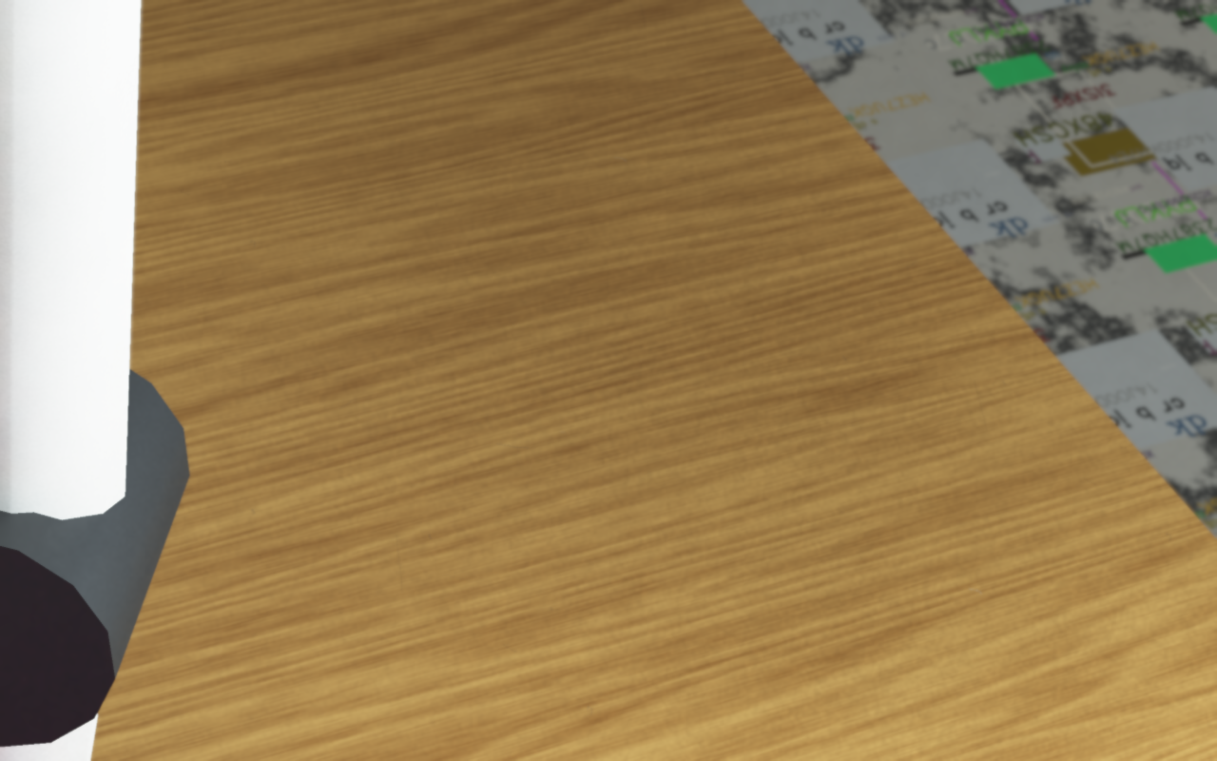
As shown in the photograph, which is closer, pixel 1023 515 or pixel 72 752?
pixel 72 752

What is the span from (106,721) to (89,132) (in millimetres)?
361

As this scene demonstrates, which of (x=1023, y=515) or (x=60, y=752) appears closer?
(x=60, y=752)

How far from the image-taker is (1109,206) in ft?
8.865

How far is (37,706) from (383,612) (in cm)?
30.7

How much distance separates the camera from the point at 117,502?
0.907 metres

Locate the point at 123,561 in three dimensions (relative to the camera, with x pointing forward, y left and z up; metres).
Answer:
(0.902, 0.108, -0.040)

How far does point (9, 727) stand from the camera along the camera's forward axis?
913 millimetres

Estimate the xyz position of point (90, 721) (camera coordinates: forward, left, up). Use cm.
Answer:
(95.4, 12.2, -8.0)

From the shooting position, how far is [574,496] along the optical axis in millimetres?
1263

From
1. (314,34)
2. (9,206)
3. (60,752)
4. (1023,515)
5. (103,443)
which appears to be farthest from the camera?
(314,34)

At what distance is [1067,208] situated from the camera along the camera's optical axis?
2.691 metres

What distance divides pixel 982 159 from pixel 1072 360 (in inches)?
7.82

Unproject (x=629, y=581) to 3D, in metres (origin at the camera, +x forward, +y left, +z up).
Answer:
(1.239, -0.007, -0.061)

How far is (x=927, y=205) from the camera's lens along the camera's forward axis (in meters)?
2.664

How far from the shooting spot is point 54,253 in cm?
84.1

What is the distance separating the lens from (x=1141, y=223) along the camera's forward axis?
2.696 meters

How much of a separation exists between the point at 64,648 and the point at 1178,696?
1.520 feet

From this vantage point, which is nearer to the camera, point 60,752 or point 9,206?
point 9,206

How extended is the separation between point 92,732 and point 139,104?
44.3 cm

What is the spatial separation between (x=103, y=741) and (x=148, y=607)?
5.6 centimetres

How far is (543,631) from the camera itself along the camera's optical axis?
1.216 m

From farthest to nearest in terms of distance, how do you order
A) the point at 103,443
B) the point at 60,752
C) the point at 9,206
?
1. the point at 60,752
2. the point at 103,443
3. the point at 9,206
